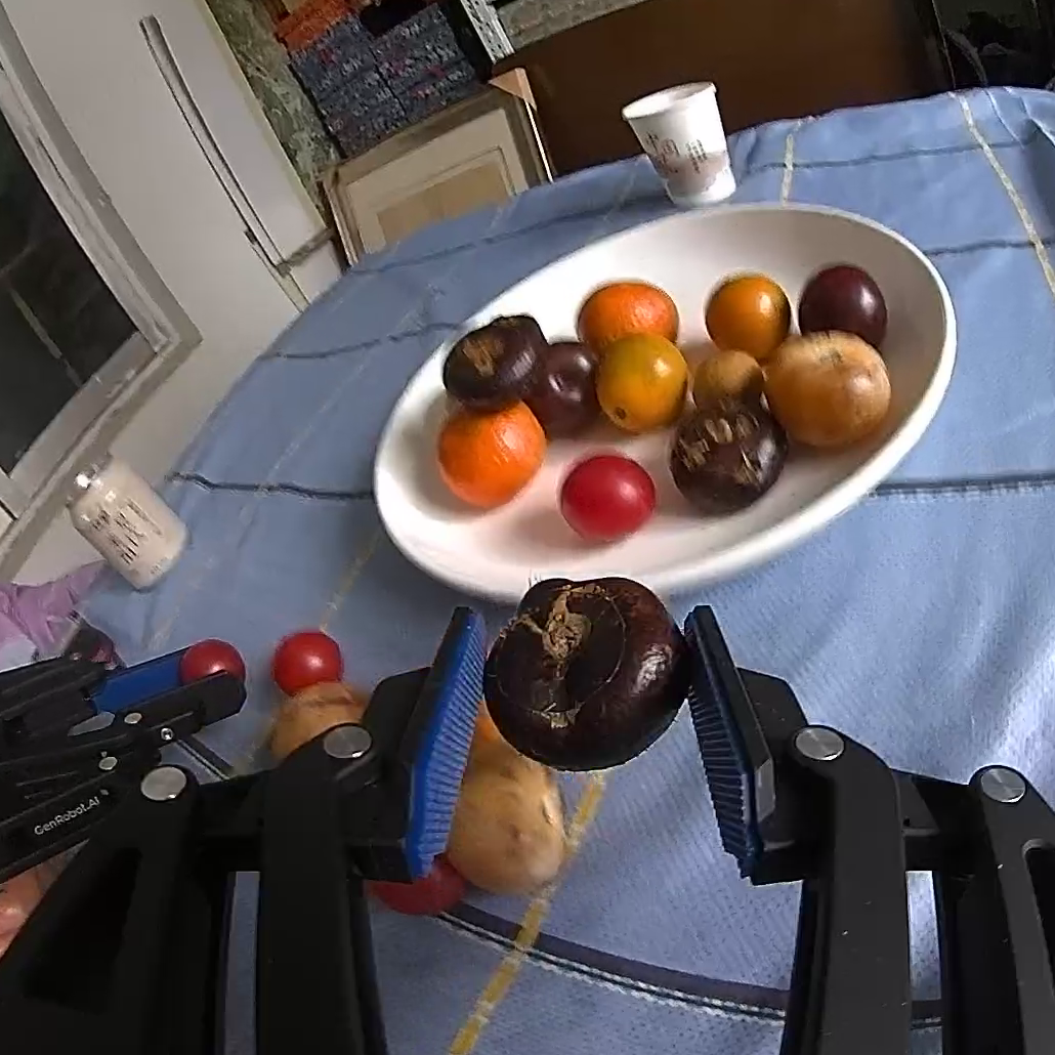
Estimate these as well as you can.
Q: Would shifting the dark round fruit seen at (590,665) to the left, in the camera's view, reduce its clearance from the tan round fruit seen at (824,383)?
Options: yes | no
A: no
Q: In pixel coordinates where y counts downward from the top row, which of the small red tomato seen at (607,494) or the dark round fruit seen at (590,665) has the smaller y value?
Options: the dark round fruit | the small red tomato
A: the small red tomato
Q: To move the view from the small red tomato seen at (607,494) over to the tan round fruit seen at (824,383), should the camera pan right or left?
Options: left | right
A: right
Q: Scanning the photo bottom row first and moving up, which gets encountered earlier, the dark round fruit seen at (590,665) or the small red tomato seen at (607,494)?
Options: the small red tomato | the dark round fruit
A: the dark round fruit
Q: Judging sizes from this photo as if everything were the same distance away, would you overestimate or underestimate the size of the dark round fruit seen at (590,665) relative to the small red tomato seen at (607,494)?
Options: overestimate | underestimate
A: overestimate
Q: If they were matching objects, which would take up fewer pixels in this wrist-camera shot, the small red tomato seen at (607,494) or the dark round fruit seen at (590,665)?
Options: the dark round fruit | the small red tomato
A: the small red tomato
